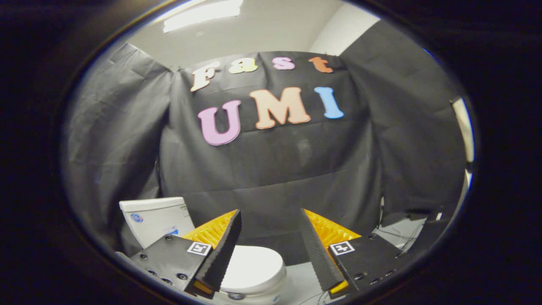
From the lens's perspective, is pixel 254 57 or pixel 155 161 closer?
pixel 155 161

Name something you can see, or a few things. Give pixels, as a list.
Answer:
- tank (154, 218)
- lid (253, 265)

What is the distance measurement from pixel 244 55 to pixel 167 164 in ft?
3.750

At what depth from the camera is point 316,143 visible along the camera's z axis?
0.806 m

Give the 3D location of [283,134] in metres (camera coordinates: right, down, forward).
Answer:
(0.059, -0.161, 0.808)

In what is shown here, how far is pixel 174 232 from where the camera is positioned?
0.404m

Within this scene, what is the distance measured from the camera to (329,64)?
88.4cm

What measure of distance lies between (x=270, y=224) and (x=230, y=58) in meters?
1.454

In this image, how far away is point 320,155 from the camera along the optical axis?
798 millimetres

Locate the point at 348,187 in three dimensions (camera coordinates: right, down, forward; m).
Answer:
(0.478, 0.214, 0.779)

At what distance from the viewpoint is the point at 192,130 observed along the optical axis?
0.780 m

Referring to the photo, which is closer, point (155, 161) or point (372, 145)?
point (155, 161)

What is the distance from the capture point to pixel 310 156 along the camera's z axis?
796 mm

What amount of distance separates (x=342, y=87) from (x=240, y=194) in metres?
1.153

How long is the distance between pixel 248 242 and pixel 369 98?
1.472 m

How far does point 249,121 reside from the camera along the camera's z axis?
0.803 meters

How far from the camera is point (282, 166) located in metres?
0.786
